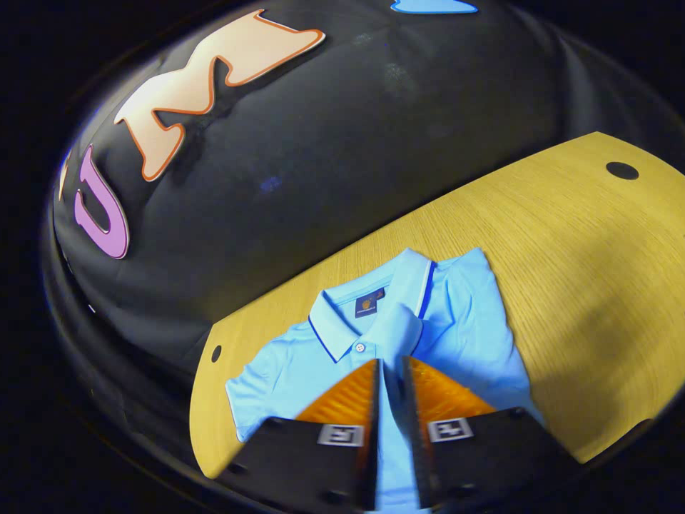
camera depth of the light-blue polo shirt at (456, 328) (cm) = 15.7
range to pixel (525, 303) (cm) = 13.5
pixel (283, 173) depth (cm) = 28.9
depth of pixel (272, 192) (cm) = 30.7
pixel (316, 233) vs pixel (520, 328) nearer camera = pixel (520, 328)
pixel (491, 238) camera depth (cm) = 20.3
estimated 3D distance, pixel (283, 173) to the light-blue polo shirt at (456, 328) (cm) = 29.1
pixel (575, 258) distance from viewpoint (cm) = 12.0
